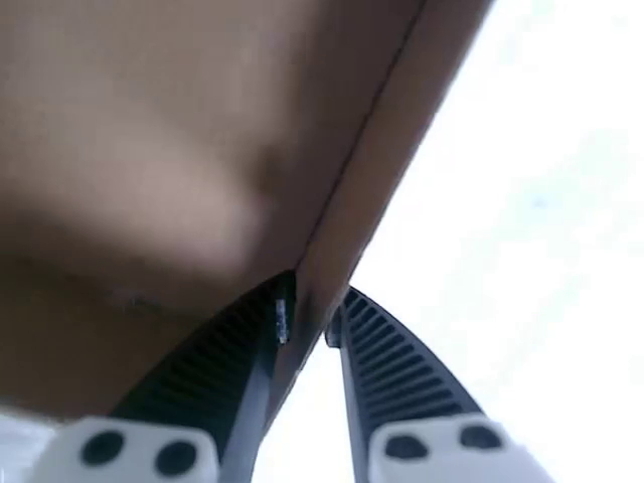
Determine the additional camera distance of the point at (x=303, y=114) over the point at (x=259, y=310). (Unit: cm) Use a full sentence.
Compared with the point at (x=259, y=310), the point at (x=303, y=114) is farther from the lens by 2.4 centimetres.
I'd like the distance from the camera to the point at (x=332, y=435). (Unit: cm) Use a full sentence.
The distance from the camera to the point at (x=332, y=435) comes out to 19.5 centimetres.
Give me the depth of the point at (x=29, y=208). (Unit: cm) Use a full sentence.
The point at (x=29, y=208) has a depth from the camera of 15.6 centimetres.
